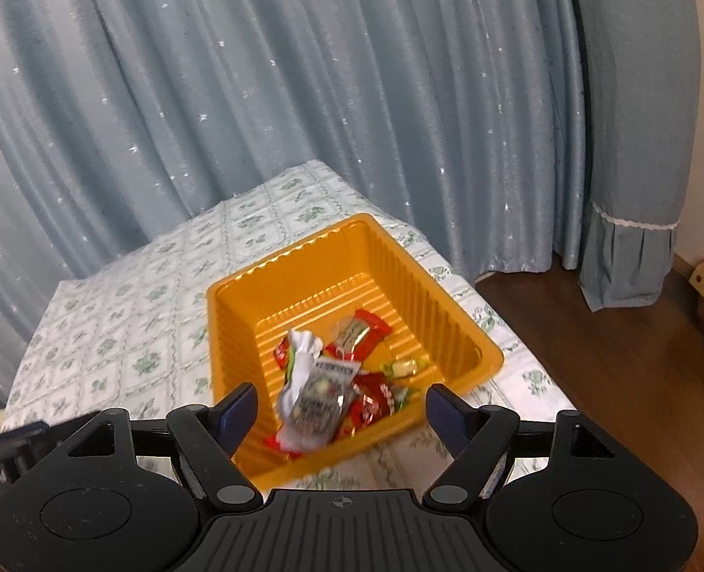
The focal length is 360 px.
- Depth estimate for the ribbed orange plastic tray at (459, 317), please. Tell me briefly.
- About 0.272 m from the camera.
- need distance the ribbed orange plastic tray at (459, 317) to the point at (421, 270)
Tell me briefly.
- Somewhere around 0.068 m.
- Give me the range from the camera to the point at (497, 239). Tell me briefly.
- Somewhere near 1.296 m.
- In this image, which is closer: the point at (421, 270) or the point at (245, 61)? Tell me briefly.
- The point at (421, 270) is the nearer one.
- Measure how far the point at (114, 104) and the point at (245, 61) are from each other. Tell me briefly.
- Looks like 0.304 m.
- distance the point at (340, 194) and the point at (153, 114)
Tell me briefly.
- Best guess: 0.473 m.
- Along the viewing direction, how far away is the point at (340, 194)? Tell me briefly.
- 0.631 m or so.
